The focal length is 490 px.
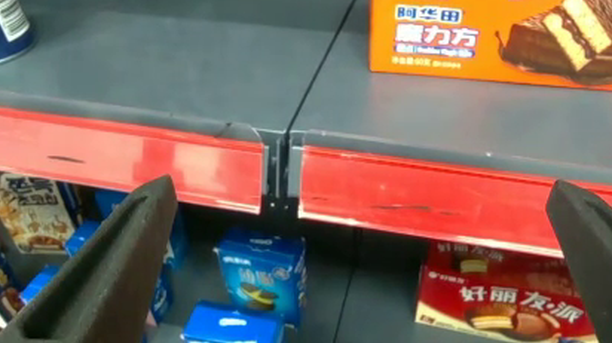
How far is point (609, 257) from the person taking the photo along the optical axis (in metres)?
0.09

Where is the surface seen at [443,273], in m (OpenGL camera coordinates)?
(0.177, -0.133, -0.610)

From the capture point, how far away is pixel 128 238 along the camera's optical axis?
3.89 inches

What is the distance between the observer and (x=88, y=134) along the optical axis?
0.30 m

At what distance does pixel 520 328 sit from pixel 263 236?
368mm

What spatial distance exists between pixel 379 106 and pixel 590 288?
0.687 ft

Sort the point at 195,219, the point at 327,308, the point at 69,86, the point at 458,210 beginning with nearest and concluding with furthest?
the point at 458,210 < the point at 69,86 < the point at 327,308 < the point at 195,219

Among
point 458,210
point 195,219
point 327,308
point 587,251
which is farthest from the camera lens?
point 195,219

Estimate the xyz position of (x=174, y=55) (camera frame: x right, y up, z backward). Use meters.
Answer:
(-0.093, 0.081, -0.355)

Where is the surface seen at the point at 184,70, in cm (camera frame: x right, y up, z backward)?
(-8.1, 6.7, -33.7)

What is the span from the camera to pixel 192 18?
40.7 centimetres

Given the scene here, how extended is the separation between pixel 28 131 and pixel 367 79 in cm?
21.6

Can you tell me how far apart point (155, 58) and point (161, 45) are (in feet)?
0.07

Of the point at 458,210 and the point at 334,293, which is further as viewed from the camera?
the point at 334,293

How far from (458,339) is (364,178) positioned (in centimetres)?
47.9

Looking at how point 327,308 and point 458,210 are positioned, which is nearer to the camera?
point 458,210

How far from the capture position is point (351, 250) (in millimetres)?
764

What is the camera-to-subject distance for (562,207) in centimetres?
11.6

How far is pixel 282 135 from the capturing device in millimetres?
278

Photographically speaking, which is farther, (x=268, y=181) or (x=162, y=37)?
(x=162, y=37)

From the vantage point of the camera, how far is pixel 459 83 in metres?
0.32

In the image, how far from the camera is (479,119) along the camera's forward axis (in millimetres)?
288

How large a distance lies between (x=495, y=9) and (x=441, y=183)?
11.4 centimetres
